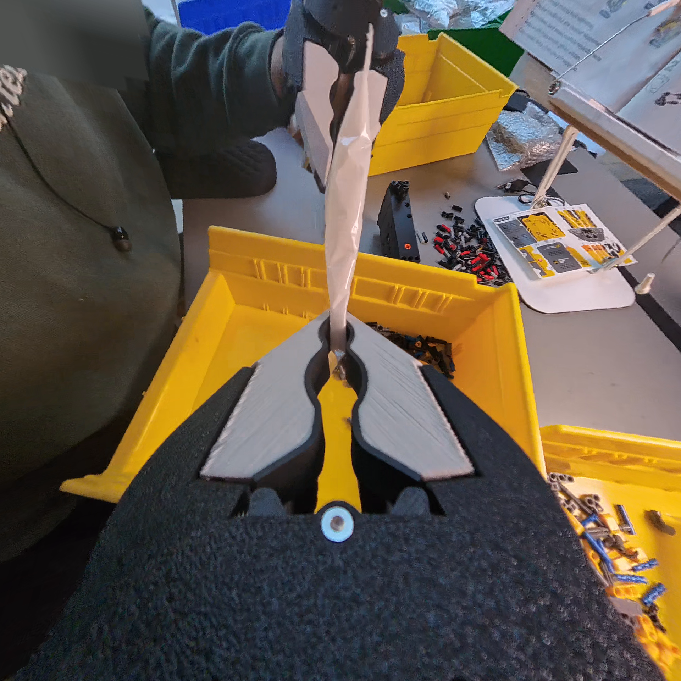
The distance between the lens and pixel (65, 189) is 21.7 centimeters.
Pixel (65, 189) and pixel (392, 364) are 28.4 centimeters apart.
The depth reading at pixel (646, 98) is 26.0 centimeters.
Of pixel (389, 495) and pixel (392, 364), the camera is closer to pixel (389, 495).
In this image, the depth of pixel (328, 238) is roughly 11.5 centimeters.
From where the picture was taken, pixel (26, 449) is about 19.1 centimeters away.
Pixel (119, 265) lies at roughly 25.8 centimeters from the camera.
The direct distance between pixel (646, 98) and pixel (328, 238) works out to 36.5 centimeters.
